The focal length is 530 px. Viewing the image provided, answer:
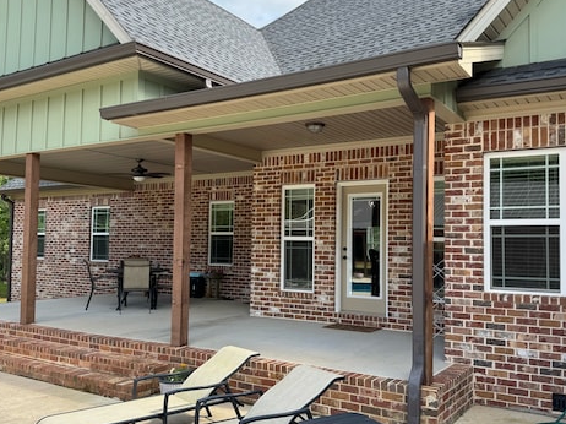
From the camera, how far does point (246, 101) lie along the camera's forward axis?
574 cm

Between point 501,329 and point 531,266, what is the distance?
0.71m

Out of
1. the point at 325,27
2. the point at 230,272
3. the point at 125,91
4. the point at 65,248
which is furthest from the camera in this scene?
the point at 65,248

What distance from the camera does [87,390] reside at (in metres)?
6.16

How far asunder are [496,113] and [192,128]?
355cm

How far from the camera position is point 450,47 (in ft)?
14.3

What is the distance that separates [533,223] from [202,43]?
5.34m

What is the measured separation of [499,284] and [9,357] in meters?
6.34

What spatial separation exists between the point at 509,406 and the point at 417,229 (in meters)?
2.19

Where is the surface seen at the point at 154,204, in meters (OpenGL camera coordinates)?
(-3.08, 0.19, -12.81)

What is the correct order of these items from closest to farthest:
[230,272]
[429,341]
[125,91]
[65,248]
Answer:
1. [429,341]
2. [125,91]
3. [230,272]
4. [65,248]

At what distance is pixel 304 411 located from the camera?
394 centimetres

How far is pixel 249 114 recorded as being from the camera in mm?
6297

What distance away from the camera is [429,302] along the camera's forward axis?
489 cm

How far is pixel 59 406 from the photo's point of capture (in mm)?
5607

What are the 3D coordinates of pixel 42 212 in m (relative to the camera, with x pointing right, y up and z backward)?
(-6.94, -0.02, -15.32)

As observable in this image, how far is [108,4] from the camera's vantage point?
719cm

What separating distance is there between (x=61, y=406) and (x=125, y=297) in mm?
4916

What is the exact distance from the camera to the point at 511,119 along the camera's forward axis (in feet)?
18.6

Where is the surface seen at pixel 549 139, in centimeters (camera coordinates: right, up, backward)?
(269, 74, -546)

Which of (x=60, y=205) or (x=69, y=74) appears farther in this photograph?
(x=60, y=205)

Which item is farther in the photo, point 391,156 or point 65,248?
point 65,248

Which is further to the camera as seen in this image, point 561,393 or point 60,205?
point 60,205
